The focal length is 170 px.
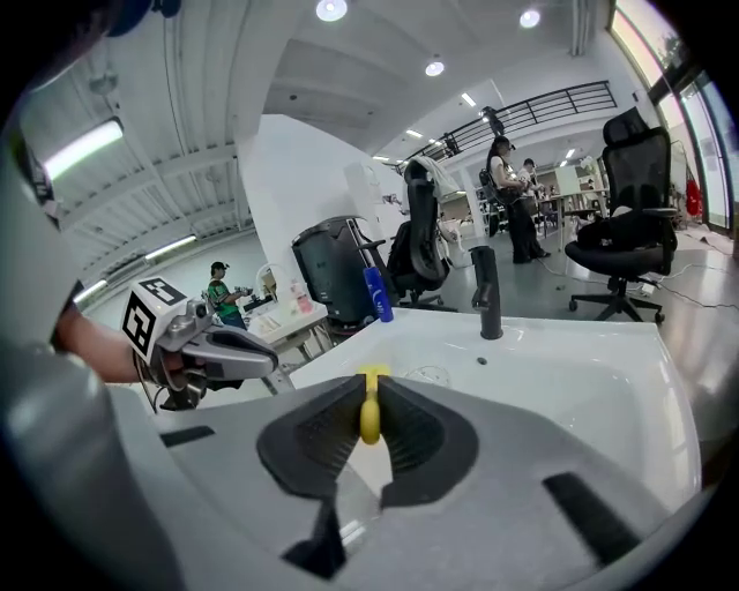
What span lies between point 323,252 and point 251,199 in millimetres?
1029

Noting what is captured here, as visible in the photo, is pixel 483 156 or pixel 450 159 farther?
pixel 450 159

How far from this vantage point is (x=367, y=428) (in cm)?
8.5

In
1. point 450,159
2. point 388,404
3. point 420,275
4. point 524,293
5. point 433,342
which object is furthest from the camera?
point 450,159

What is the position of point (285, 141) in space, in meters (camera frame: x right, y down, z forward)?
(-1.226, -2.084, 1.856)

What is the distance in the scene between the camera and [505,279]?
1.638 meters

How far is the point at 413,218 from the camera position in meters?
0.988

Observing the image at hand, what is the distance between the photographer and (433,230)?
109.0 centimetres

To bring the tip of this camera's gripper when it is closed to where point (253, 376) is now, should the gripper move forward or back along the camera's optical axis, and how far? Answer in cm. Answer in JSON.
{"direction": "forward", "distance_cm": 4.7}

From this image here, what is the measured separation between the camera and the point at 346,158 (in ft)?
9.382

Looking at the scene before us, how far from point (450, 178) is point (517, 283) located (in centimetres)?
129.4

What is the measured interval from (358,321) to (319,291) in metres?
0.493

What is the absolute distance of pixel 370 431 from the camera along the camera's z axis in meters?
0.084

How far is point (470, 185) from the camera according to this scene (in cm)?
445.5

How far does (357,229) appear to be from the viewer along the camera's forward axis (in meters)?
1.590

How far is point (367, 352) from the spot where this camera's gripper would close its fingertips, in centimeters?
35.6

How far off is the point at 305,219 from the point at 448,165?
5230mm

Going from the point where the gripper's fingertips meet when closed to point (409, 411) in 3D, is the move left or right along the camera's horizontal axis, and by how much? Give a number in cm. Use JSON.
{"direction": "right", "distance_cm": 2.4}

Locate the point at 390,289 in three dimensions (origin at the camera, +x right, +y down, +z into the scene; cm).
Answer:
(12.5, 0.5, 116.4)

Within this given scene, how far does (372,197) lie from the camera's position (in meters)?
2.266

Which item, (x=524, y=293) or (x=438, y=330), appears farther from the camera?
(x=524, y=293)

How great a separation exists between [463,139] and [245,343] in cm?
668.8

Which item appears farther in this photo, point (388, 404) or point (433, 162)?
point (433, 162)

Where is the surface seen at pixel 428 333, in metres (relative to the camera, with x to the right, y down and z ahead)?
(0.144, 0.114, 0.421)

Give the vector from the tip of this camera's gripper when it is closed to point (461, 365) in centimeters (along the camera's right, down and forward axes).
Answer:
(20.0, 11.4, 22.7)

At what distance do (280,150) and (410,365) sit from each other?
2748 mm

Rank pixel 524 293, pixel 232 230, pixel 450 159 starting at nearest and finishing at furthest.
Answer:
1. pixel 524 293
2. pixel 232 230
3. pixel 450 159
